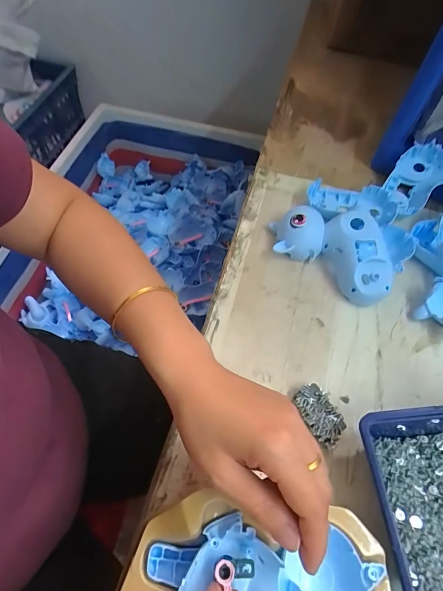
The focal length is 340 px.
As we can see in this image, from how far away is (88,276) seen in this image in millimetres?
296

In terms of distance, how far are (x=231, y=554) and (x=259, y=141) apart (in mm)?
1033

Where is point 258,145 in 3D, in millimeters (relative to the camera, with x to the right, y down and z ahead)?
(111, -455, 1040)

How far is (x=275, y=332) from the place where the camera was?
1.262 feet

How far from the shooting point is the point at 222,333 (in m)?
0.38

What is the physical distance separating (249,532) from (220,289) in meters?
0.24

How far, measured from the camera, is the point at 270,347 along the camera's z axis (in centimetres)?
37.8

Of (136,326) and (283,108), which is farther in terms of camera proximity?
(283,108)

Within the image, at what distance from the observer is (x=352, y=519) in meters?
0.25

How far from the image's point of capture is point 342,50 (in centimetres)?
79.5

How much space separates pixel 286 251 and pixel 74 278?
243 mm

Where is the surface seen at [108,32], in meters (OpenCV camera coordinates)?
(-0.365, -0.850, 1.110)

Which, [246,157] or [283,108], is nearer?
[283,108]

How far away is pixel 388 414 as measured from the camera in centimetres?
29.0

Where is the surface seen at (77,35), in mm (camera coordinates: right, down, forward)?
(-498, -902, 1191)

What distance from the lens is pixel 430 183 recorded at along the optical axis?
497 mm

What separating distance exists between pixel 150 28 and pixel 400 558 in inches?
49.37

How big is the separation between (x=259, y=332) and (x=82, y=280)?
19.3 cm

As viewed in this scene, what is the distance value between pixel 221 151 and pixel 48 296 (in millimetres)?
676

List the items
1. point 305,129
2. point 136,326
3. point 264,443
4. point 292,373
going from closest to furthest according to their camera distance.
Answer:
point 264,443 → point 136,326 → point 292,373 → point 305,129

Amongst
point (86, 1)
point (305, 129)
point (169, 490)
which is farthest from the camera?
point (86, 1)

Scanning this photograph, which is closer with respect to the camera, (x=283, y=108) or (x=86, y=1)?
(x=283, y=108)

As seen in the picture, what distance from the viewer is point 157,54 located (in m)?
1.06
